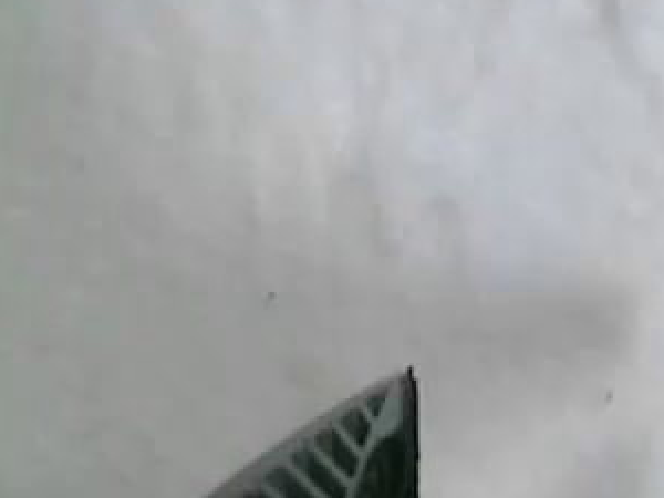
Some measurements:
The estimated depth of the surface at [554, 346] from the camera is 14 cm.
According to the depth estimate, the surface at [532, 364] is 14 cm from the camera.
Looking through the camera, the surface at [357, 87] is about 14 cm away.
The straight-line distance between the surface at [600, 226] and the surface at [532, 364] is 2 cm.
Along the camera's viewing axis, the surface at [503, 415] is 14 cm out.
